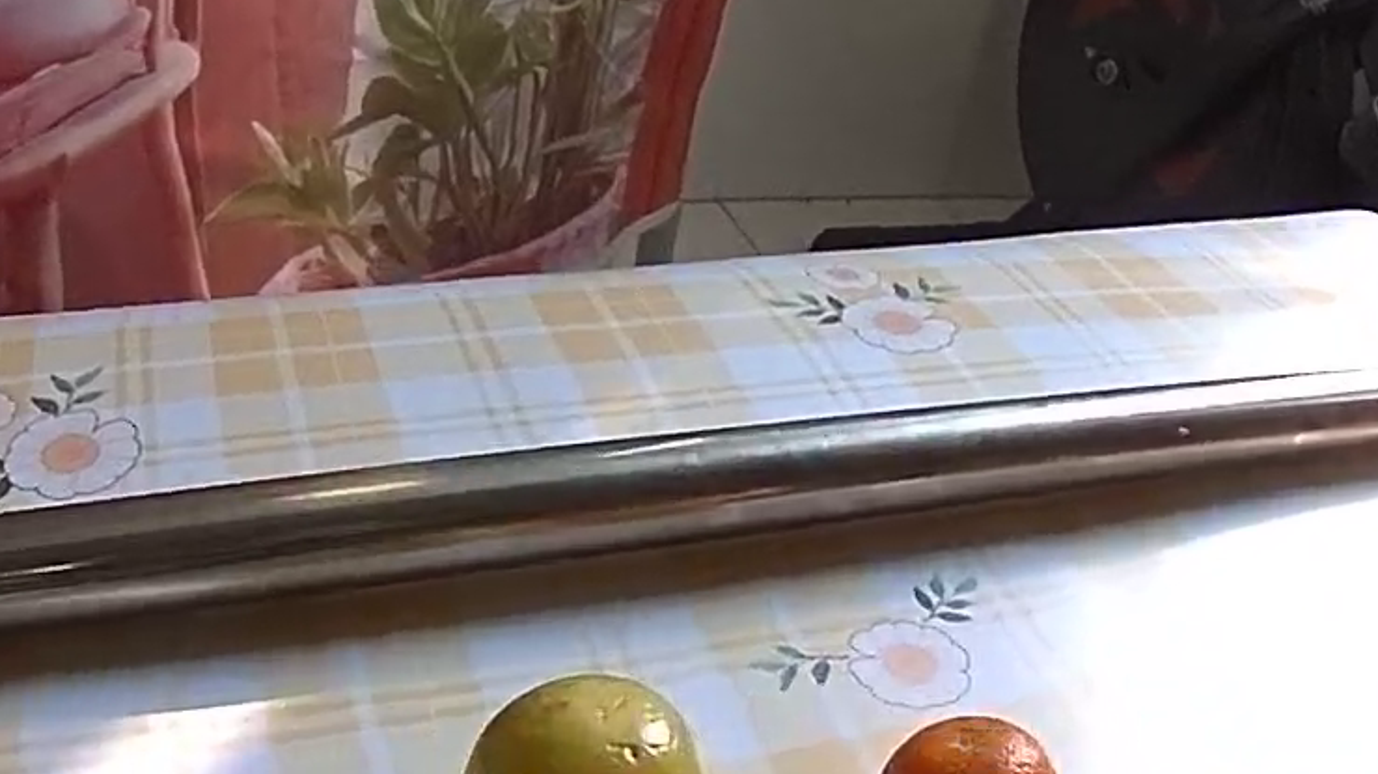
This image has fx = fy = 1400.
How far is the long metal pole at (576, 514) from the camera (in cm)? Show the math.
True span ≈ 2.7 cm
Endpoints: (568, 447), (582, 558)
Apparent span = sqrt((582 - 568)^2 + (558 - 447)^2) = 112 px
Depth = focal length * true span / apparent span = 1400 * 2.7 / 112 = 33.8 cm
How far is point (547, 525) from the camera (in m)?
0.325
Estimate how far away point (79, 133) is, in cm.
59.2
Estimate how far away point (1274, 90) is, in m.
1.153
